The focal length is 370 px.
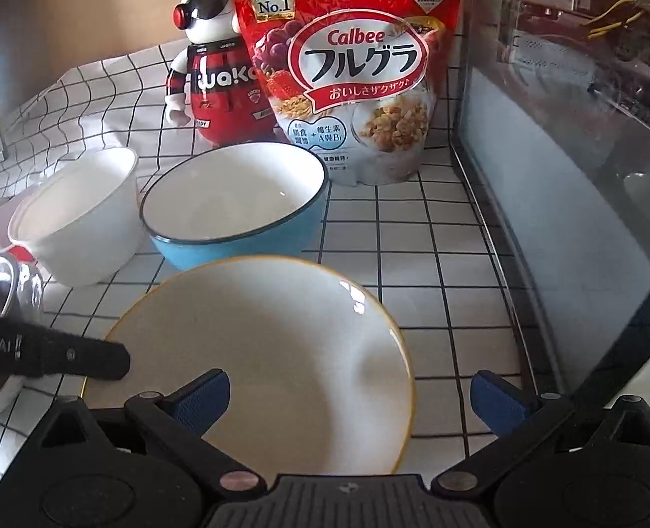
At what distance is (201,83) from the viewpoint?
13.22 inches

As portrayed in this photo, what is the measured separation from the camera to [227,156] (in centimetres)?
30.8

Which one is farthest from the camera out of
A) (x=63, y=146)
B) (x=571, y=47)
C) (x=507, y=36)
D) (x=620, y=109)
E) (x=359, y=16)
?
(x=63, y=146)

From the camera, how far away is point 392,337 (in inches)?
5.45

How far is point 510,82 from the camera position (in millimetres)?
236

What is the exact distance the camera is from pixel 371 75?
0.325 m

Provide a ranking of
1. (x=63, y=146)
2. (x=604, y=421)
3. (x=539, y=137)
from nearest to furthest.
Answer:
1. (x=604, y=421)
2. (x=539, y=137)
3. (x=63, y=146)

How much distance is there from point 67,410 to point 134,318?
10.1 centimetres

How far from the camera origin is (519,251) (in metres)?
0.232

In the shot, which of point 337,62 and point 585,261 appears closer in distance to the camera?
point 585,261

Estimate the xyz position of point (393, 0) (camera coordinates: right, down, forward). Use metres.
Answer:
(0.059, -0.251, 0.285)

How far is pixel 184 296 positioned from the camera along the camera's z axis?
17.6 centimetres

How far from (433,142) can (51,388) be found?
47.1cm

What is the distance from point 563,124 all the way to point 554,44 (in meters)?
0.051

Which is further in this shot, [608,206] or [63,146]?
[63,146]

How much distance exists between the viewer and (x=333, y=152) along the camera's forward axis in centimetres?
35.2

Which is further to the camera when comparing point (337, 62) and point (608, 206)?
point (337, 62)

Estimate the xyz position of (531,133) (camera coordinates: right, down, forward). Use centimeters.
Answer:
(13.4, -8.8, 20.8)

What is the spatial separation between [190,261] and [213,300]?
0.058m

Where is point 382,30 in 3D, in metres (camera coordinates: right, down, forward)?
(0.051, -0.226, 0.305)

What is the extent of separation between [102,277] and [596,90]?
384 mm

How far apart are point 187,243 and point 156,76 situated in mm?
379

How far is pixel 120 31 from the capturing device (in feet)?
1.285
